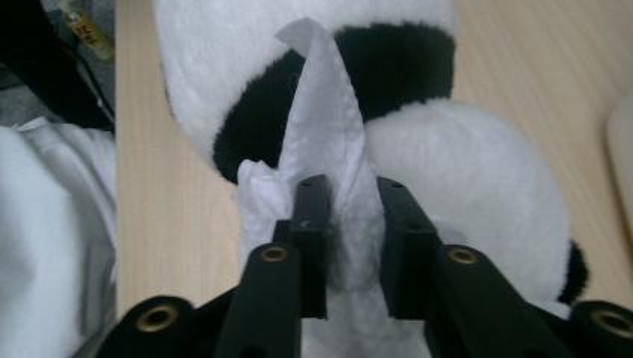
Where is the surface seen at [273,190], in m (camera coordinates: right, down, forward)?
(-0.014, 0.004, 0.108)

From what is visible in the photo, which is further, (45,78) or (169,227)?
(45,78)

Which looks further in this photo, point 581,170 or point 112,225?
point 112,225

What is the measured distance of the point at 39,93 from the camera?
0.40m

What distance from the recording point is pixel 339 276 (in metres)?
0.09

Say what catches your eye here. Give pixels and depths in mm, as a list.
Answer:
- crumpled tissue (329, 149): 101 mm

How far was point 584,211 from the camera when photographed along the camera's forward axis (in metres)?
0.20

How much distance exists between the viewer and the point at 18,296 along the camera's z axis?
24.5 cm

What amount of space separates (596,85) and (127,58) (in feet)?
1.20

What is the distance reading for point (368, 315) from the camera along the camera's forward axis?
8.6cm

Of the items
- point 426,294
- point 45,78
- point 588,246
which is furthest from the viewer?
point 45,78

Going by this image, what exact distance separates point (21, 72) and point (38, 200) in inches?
7.86

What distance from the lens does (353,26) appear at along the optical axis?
12.2cm

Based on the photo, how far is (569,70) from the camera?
0.24m

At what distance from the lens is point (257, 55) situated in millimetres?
126

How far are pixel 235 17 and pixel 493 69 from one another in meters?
0.21

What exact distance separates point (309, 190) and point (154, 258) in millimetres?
161

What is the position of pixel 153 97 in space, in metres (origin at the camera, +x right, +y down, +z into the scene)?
(-0.127, -0.063, 0.252)
